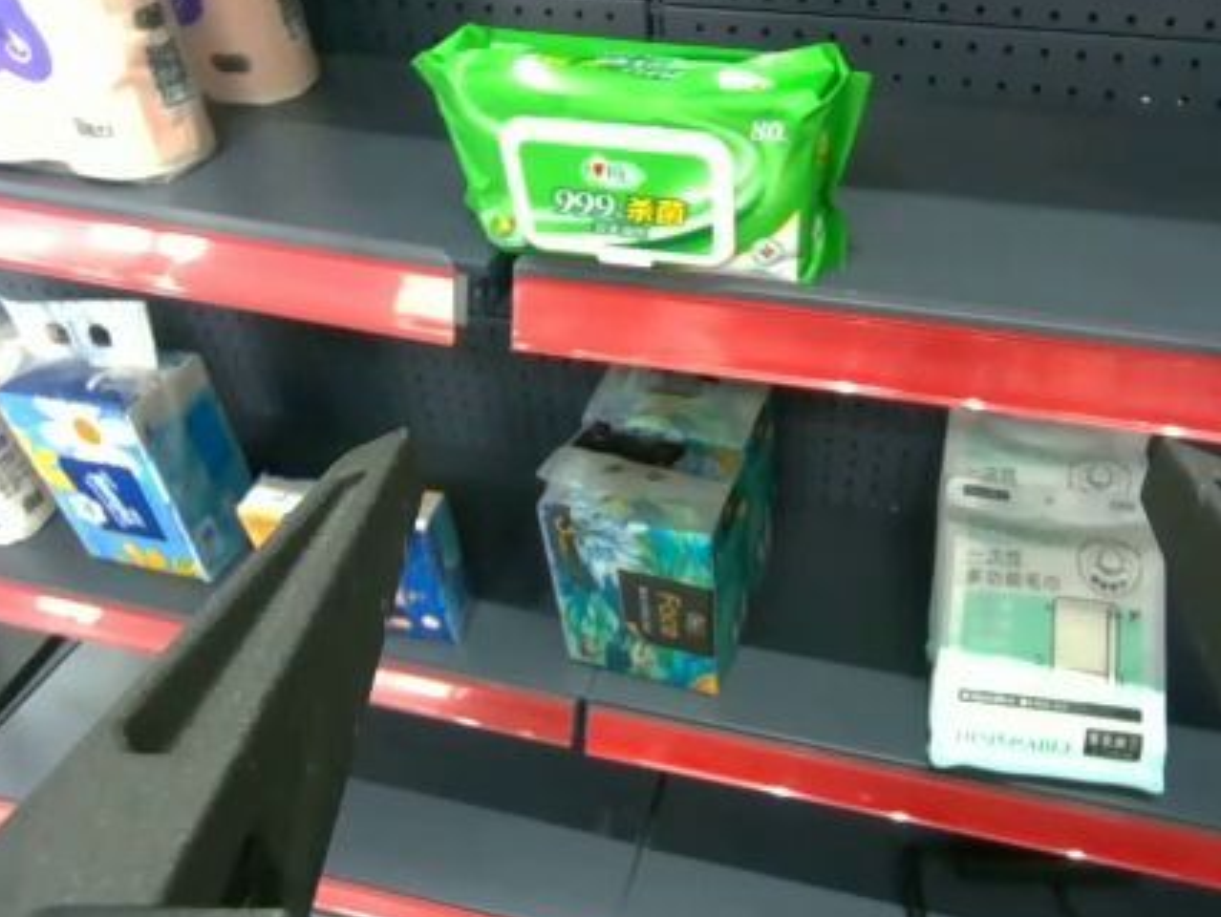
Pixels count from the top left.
Going by the picture alone, is the green packet up or down from the box @ (124, 434)? One word. Return JSON. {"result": "up"}
Given that the green packet won't move, must the box @ (124, 434) go left or right to reach it? Return JSON. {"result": "right"}
Imagine the robot picked up the green packet and placed it at the box @ (124, 434). Would it have moved the object closer to the camera or farther from the camera? Return JSON. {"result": "farther"}
Hey, can you tell me if the box @ (124, 434) is narrower than 120 mm? Return JSON. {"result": false}
Does the green packet measure wider than 40 mm? Return JSON. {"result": true}
